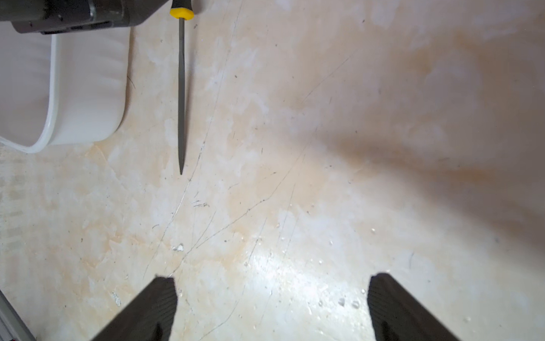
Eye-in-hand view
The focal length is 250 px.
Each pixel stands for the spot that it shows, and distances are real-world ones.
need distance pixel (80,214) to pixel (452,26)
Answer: 38.2 cm
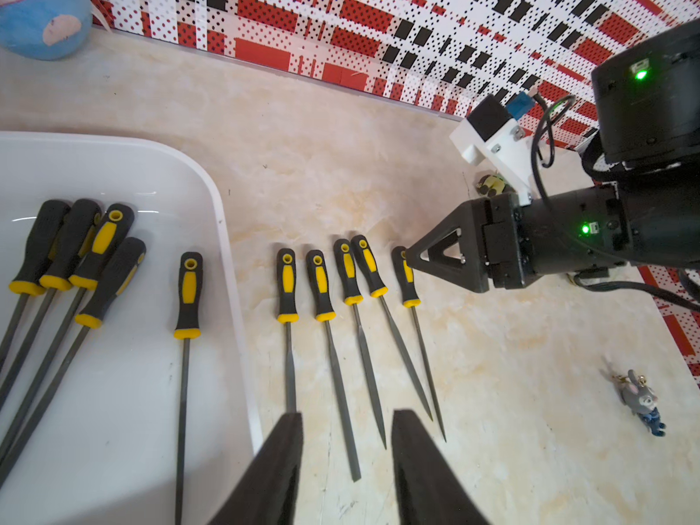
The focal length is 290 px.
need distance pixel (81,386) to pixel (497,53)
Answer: 59.6 cm
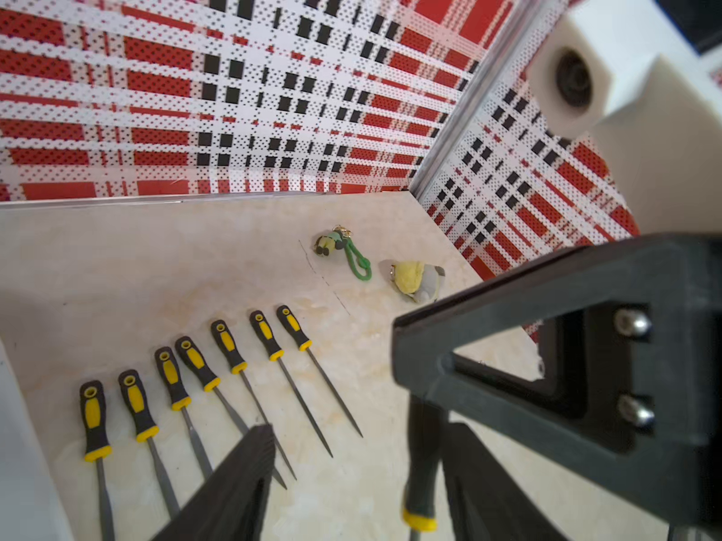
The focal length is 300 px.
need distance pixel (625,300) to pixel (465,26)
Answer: 62.2 cm
